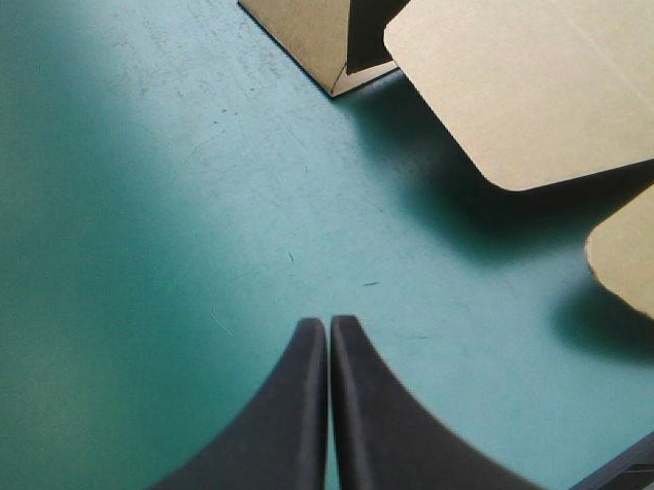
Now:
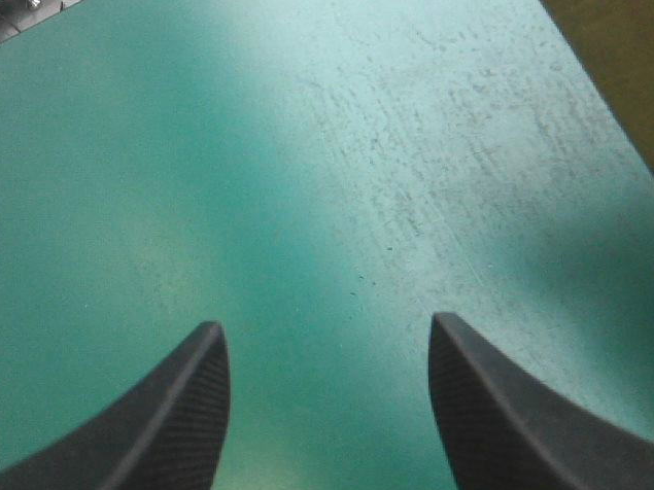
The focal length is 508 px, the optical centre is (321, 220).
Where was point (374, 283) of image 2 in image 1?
[236, 112]
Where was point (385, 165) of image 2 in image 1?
[251, 37]
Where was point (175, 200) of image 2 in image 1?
[46, 78]
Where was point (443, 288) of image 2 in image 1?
[298, 107]
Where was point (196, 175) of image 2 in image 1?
[70, 60]
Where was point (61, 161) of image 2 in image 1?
out of view
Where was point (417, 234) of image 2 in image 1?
[277, 76]
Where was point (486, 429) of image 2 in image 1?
on the gripper
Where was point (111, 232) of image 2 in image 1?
out of view
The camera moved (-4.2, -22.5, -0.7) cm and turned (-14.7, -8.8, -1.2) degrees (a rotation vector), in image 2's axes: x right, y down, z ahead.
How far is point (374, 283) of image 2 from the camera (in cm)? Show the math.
In image 1: (236, 112)
Lens distortion: small
With the camera's turn undone = (236, 112) rotated by (14.7, 8.8, 1.2) degrees = (315, -34)
Disparity in y = -34 - 283 = -317 px
Pixels from centre = -34 - 220 = -254 px
Depth = (focal length * move down - pixels from centre * move ahead) / disparity = (508 * (-22.5) - (-254) * (-0.7)) / (-317) = (-11430 - 177.8) / (-317) = -11607.8 / (-317) = 36.6 cm
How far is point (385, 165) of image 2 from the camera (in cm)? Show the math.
In image 1: (251, 37)
Lens distortion: small
With the camera's turn undone = (251, 37) rotated by (14.7, 8.8, 1.2) degrees = (331, -128)
Disparity in y = -128 - 165 = -293 px
Pixels from centre = -128 - 220 = -348 px
Depth = (focal length * move down - pixels from centre * move ahead) / disparity = (508 * (-22.5) - (-348) * (-0.7)) / (-293) = (-11430 - 243.6) / (-293) = -11673.6 / (-293) = 39.8 cm
